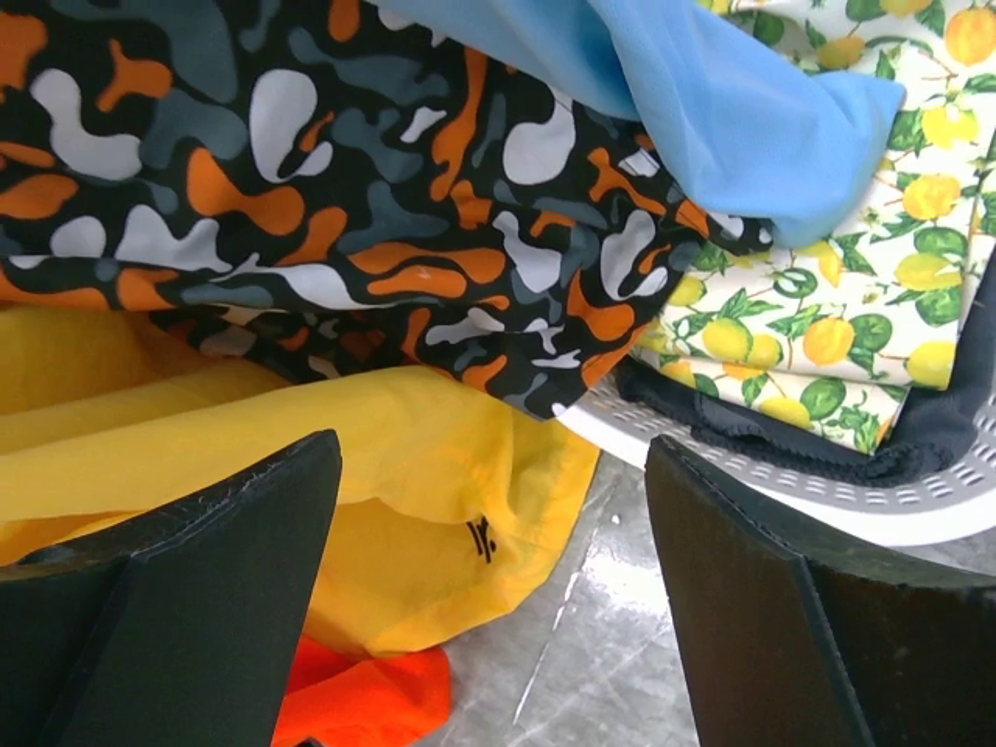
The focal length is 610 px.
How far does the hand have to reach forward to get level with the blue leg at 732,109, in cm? The blue leg at 732,109 is 16.6 centimetres ahead.
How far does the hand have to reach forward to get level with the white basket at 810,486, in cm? The white basket at 810,486 is 5.0 centimetres ahead.
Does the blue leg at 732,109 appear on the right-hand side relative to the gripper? Yes
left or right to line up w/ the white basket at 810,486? Hmm, right.
